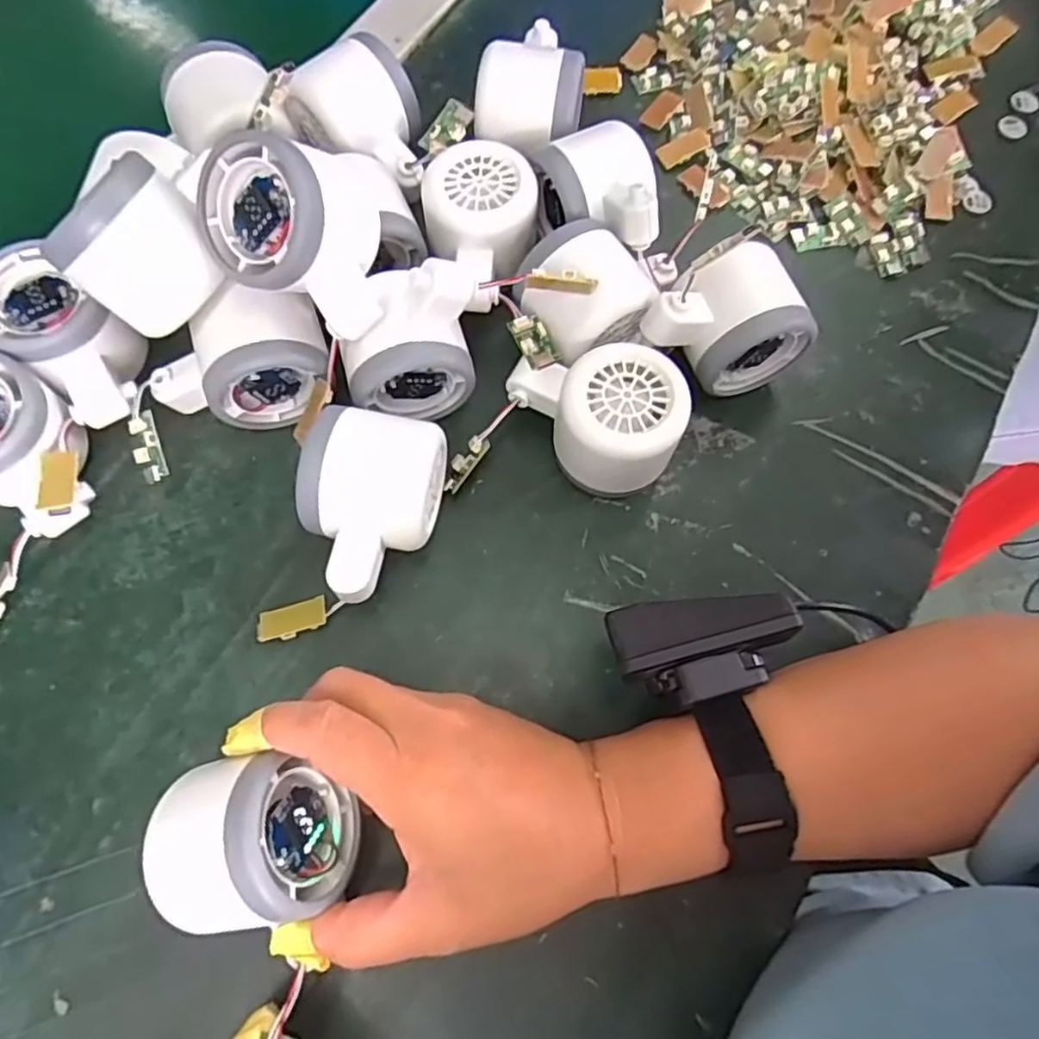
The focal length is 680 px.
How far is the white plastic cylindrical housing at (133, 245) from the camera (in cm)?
28.6
